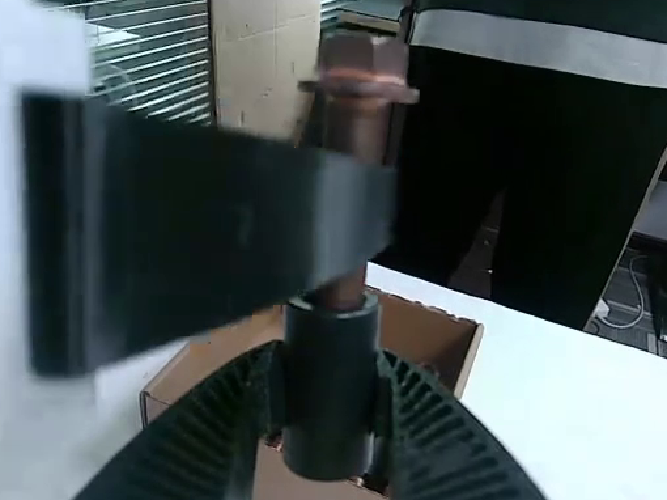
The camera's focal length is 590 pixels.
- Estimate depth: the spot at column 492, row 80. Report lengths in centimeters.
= 74
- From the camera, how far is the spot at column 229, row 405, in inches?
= 4
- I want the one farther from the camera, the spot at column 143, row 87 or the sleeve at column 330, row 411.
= spot at column 143, row 87
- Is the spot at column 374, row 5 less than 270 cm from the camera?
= Yes
